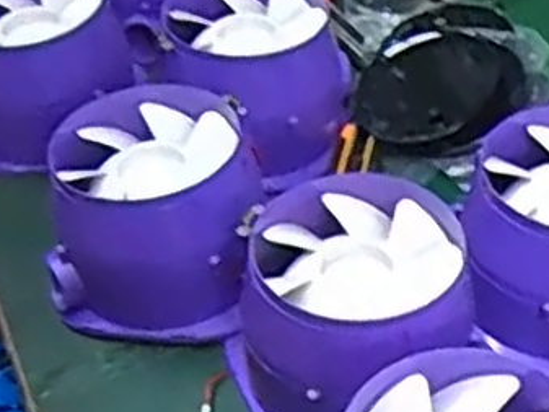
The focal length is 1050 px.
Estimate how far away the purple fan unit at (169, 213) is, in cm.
64.6
